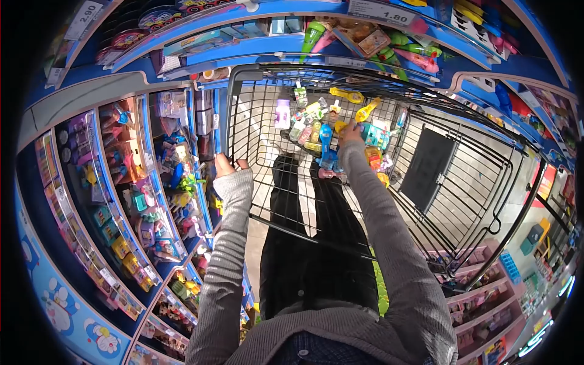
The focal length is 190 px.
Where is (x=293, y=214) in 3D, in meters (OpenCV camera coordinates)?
(-0.057, 0.180, 1.100)

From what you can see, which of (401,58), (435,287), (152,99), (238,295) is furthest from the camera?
(152,99)

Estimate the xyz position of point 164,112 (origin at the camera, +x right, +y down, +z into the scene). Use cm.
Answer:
(-59.6, -31.0, 60.0)

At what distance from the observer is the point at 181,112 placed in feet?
2.224

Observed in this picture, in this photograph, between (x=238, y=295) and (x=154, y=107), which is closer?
(x=238, y=295)

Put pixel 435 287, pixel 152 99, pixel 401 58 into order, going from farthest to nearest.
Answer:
pixel 152 99
pixel 401 58
pixel 435 287

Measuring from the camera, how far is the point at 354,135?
565mm

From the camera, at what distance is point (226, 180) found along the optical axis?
38.6 cm

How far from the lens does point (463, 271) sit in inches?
43.64

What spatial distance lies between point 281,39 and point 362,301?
2.208 ft

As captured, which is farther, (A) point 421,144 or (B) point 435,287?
(A) point 421,144

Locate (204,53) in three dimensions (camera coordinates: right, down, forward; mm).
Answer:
(-286, -378, 388)

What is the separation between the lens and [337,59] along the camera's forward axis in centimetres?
37.5

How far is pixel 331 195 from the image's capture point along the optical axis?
646 mm

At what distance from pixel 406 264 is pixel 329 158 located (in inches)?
19.81

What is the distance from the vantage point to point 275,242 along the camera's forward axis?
57.3cm

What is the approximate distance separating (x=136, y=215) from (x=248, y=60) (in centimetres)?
81.5

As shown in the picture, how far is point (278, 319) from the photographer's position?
0.860 feet

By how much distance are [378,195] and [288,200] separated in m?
0.795

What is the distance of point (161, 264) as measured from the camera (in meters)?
0.777

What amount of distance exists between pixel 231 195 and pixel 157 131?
627 mm

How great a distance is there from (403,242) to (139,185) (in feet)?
2.985

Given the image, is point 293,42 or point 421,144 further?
point 421,144
